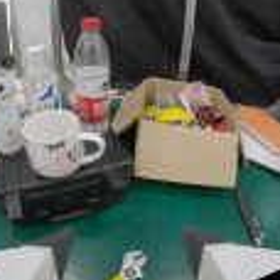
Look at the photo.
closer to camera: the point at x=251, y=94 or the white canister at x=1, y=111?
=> white canister at x=1, y=111
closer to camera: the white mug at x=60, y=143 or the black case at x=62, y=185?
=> white mug
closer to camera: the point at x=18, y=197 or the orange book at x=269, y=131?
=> point at x=18, y=197
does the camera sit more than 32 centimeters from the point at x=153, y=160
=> Yes.
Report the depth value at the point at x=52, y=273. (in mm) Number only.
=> 89
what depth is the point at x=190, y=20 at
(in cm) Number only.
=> 62.3
